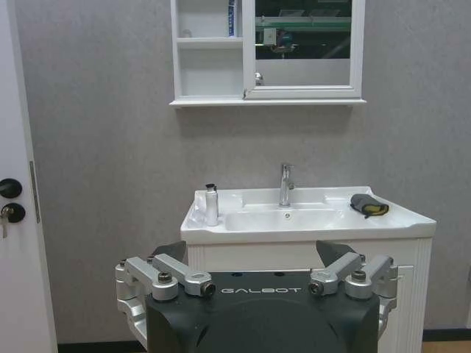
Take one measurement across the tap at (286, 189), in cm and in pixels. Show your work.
Real span ≈ 18.6 cm
Edge pixels: (285, 207), (288, 164)
Span in pixels = √((288 − 285)² + (207 − 164)²) = 43 px
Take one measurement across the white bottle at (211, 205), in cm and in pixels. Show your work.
Real span ≈ 14.6 cm
Edge pixels: (211, 184), (211, 226)
Span in pixels = 226 − 184 = 42 px
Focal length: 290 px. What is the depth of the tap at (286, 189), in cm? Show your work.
Depth = focal length × real span ÷ span in pixels = 290 × 18.6 ÷ 43 = 125.4 cm
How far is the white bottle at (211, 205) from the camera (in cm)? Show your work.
Depth = focal length × real span ÷ span in pixels = 290 × 14.6 ÷ 42 = 100.8 cm
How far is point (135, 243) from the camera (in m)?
1.34
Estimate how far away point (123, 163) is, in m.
1.28
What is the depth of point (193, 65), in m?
1.21
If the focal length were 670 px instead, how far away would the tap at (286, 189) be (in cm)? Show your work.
Depth = focal length × real span ÷ span in pixels = 670 × 18.6 ÷ 43 = 289.8 cm
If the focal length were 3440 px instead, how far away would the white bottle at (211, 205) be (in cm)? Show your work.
Depth = focal length × real span ÷ span in pixels = 3440 × 14.6 ÷ 42 = 1195.8 cm
